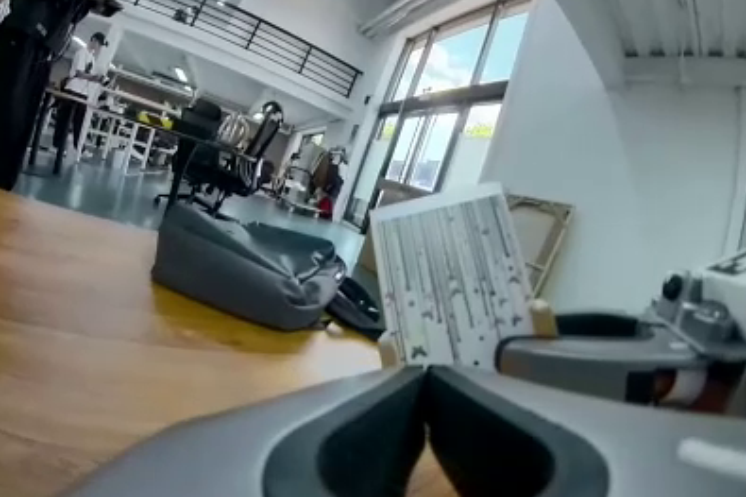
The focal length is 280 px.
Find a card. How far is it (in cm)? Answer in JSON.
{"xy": [456, 280], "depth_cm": 16.0}
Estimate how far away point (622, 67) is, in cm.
191.8
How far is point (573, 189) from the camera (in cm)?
217.4
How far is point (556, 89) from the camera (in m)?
2.468
